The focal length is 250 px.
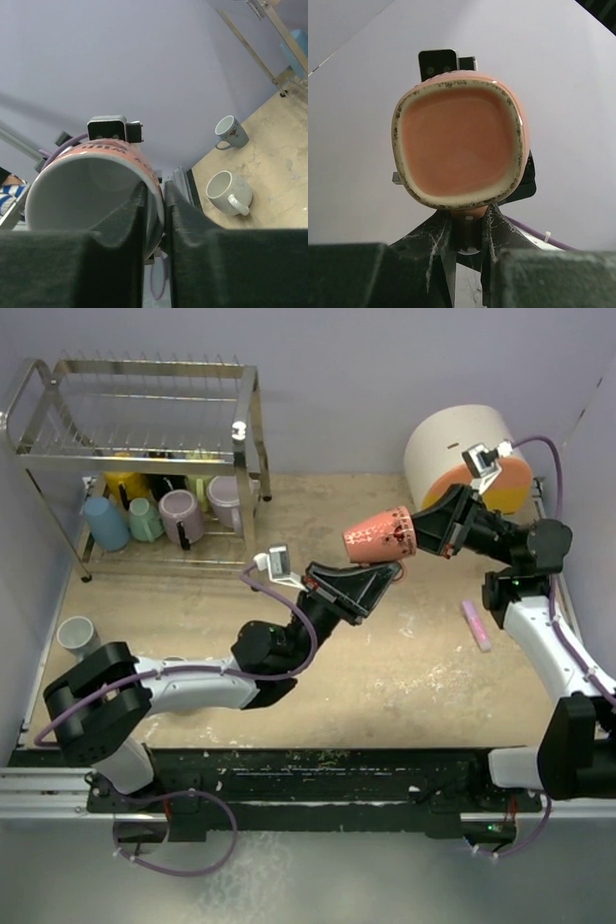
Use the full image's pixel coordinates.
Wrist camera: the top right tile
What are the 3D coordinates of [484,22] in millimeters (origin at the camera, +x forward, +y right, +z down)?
(668, 62, -353)

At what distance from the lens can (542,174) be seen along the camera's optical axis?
1.996ft

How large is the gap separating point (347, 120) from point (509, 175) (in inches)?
26.75

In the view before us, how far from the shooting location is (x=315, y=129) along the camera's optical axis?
0.684 m

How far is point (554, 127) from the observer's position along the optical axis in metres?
0.619

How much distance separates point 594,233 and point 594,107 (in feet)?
1.037

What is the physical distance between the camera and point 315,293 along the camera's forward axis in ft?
0.101

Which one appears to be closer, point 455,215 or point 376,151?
point 455,215

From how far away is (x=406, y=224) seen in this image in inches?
24.77

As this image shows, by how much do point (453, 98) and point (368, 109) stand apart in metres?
0.649

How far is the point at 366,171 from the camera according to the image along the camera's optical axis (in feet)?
2.152

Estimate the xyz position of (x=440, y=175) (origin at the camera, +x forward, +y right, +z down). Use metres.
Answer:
(0.088, -0.007, 0.008)

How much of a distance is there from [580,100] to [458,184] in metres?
0.631

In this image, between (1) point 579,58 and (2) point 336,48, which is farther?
(2) point 336,48

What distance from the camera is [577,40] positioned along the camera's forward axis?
0.636 meters

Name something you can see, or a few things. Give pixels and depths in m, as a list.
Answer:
- handle (468,215): 0.105 m

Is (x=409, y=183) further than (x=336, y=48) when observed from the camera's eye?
No

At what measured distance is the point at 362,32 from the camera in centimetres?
70.4
